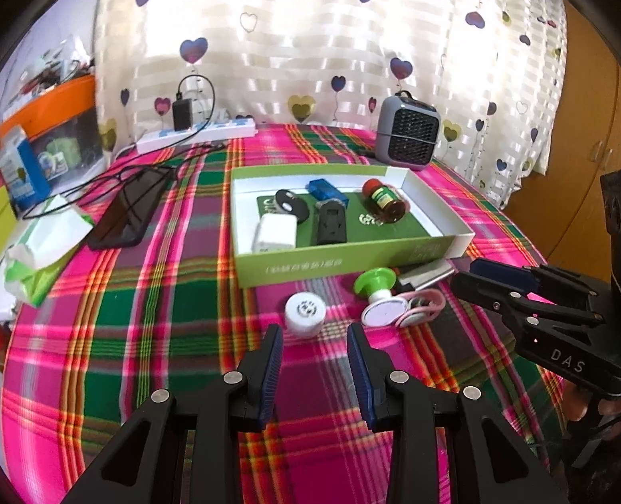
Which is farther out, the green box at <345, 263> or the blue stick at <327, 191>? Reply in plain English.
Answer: I think the blue stick.
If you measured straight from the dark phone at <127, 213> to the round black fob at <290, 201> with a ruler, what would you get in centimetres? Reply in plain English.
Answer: I'd say 19.4 centimeters.
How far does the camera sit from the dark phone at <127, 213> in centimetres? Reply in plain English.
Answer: The depth is 22.7 centimeters.
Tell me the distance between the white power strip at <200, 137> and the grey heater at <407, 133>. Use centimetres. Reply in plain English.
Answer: ~38.7 centimeters
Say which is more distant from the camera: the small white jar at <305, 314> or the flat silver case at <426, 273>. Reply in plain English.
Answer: The flat silver case, it's more distant.
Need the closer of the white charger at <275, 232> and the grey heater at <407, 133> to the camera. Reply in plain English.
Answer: Going with the white charger.
